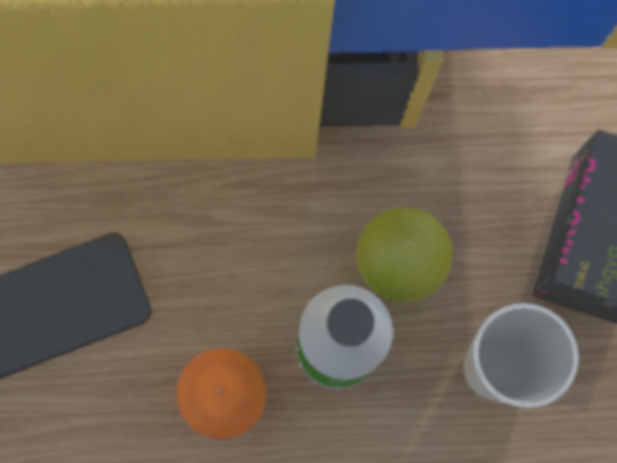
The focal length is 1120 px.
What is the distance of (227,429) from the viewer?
0.81 m

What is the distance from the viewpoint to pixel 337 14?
673mm

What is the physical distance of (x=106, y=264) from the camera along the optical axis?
2.871 ft

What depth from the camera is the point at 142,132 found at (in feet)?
2.71

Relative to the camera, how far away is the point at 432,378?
2.863ft

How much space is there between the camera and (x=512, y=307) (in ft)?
2.55

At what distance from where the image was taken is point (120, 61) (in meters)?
0.68

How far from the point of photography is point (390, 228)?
83.2 centimetres

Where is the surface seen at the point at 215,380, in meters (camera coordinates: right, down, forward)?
(-0.067, 0.108, 0.807)

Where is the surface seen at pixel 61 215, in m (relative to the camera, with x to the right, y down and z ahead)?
(-0.199, -0.013, 0.890)

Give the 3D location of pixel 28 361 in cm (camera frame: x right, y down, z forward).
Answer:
(-21.7, 10.1, 85.8)

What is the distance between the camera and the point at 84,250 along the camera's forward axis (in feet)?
2.88
